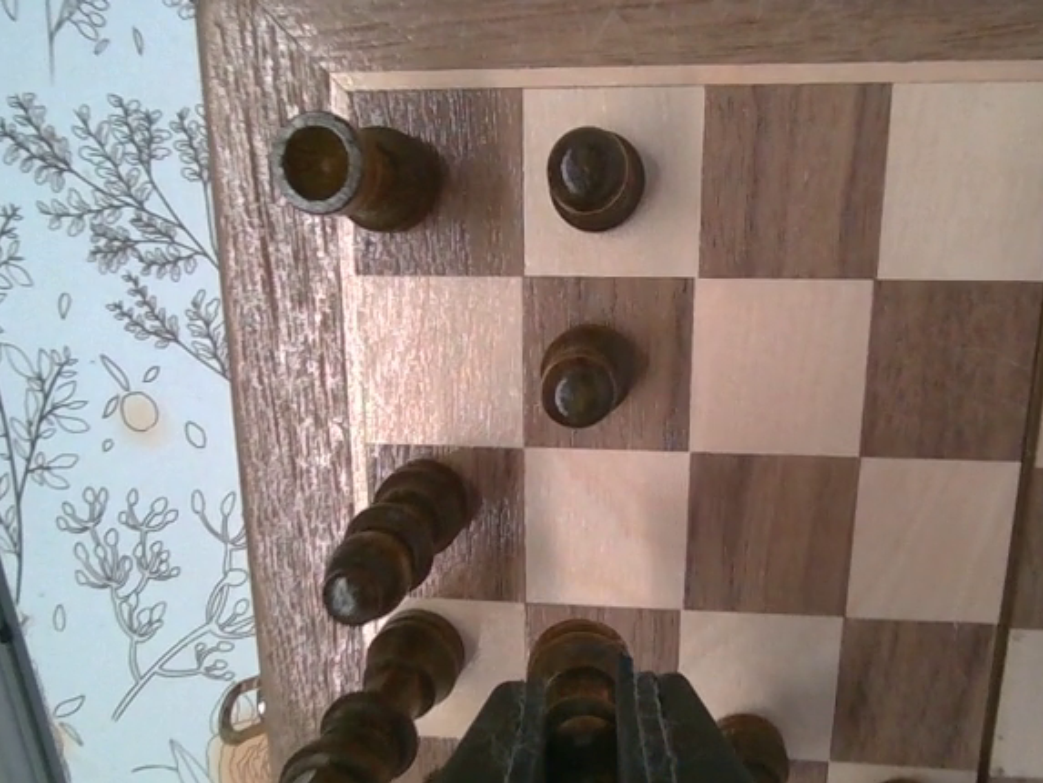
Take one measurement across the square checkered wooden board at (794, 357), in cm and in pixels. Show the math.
Actual span ≈ 11.9 cm
Endpoints: (782, 729), (804, 66)
Span in the image = √((804 - 782)² + (729 - 66)²) = 663 px
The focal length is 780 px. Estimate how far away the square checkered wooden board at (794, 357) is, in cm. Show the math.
Distance = focal length · actual span / span in the image = 780 · 11.9 / 663 = 14.0 cm
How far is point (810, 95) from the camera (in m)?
0.125
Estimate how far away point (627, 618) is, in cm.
14.9
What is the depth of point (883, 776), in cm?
15.1
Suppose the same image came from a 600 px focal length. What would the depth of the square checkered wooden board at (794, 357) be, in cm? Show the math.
Distance = focal length · actual span / span in the image = 600 · 11.9 / 663 = 10.8 cm
